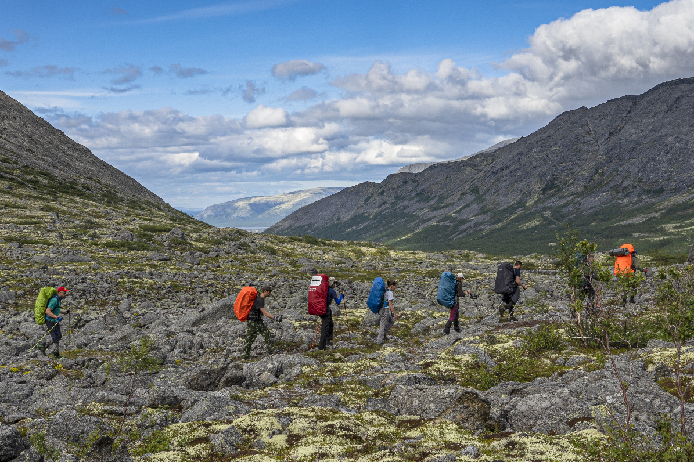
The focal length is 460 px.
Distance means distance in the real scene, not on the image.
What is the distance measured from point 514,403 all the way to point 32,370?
17.7 m

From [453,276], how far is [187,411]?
1590 cm

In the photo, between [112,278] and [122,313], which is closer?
[122,313]

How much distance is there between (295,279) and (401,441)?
148ft

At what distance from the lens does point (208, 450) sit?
10471 mm

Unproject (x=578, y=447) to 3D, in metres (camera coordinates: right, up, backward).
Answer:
(4.89, -4.60, -9.95)

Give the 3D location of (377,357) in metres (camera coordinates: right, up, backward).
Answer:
(1.39, -5.88, -21.16)

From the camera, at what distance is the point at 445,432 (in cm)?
1139

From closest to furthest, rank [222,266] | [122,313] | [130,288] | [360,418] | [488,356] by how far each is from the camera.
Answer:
[360,418], [488,356], [122,313], [130,288], [222,266]

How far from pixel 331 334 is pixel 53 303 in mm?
13876

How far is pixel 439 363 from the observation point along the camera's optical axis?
1821 cm

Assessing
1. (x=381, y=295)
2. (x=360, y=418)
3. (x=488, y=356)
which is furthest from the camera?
(x=381, y=295)

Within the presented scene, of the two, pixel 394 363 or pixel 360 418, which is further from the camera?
pixel 394 363

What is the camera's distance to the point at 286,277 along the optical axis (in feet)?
183

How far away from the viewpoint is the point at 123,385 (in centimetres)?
1583

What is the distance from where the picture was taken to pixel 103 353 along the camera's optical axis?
71.1 feet

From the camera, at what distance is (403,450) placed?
10.3 metres

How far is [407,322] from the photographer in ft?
101

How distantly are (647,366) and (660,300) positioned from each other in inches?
144

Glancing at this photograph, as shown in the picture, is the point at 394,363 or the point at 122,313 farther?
the point at 122,313

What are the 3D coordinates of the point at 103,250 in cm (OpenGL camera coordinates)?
(-3124, -255, -5702)

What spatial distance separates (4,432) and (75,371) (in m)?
9.61

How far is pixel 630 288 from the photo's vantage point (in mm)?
10873
